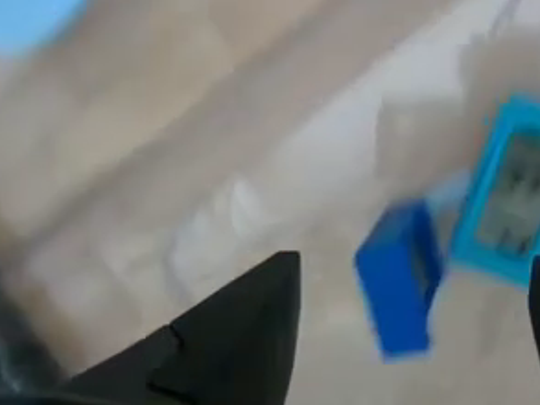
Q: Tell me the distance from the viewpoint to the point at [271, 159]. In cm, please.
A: I'd say 25.2 cm.
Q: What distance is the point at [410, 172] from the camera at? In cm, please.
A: That's 23.3 cm.
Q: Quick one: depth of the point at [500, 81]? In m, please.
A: 0.213 m.
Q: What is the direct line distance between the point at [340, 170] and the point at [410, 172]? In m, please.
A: Around 0.029 m, point to point.
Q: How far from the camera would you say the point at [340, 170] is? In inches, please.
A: 9.6 in, roughly.
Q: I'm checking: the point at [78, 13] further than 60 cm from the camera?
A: no
